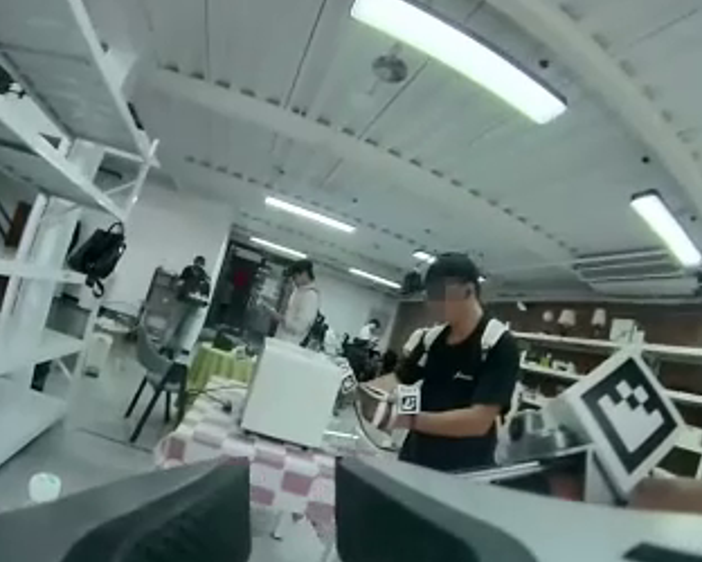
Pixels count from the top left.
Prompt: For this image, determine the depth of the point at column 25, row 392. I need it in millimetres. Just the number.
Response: 1486

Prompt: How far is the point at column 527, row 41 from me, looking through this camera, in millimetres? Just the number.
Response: 1656

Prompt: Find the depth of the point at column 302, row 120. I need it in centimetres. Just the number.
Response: 294.7

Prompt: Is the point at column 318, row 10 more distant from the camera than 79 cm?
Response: Yes

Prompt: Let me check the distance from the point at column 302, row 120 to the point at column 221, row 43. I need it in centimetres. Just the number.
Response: 99.9

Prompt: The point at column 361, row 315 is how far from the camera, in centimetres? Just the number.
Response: 544.0

